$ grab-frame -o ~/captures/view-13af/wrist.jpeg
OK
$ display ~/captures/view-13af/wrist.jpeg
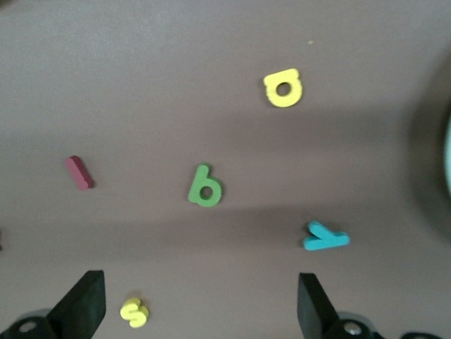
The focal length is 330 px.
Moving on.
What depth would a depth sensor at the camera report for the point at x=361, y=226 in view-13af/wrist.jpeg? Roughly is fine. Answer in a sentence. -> It's roughly 0.27 m from the lens.
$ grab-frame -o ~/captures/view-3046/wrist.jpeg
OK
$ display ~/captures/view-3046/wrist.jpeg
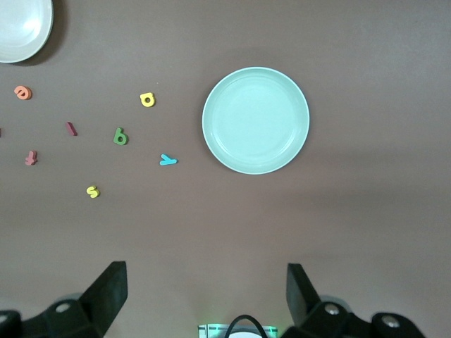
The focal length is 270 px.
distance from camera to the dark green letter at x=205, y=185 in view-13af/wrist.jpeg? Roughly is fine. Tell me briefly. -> 0.26 m from the camera.
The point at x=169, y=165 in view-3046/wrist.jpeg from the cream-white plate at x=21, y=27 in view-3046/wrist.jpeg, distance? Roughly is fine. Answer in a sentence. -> That's roughly 0.37 m.
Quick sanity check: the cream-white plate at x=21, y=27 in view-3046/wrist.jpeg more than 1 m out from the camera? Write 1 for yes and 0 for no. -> 0
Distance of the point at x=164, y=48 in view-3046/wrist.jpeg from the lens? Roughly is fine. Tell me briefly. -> About 0.50 m from the camera.
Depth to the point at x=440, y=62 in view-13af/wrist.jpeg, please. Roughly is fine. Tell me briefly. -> Estimated at 0.23 m.
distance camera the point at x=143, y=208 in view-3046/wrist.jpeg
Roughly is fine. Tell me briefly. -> About 0.60 m from the camera.
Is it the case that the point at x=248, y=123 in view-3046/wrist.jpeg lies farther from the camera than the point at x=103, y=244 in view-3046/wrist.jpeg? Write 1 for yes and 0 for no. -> 0
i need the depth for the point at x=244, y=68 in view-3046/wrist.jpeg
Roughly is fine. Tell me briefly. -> Depth: 0.48 m.
